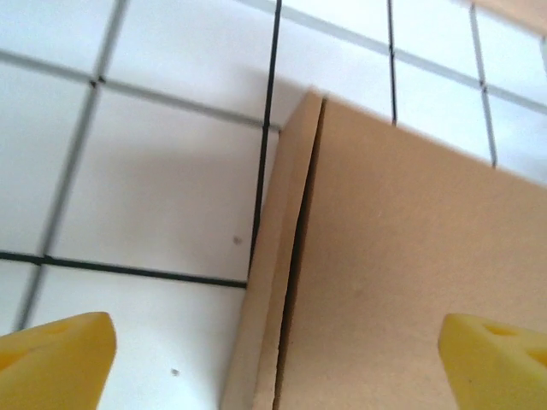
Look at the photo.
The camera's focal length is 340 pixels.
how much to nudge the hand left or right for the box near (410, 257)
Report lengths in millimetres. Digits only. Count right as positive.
65

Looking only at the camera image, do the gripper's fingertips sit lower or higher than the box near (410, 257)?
lower

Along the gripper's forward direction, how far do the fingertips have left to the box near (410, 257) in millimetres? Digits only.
66

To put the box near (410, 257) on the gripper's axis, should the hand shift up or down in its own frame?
down

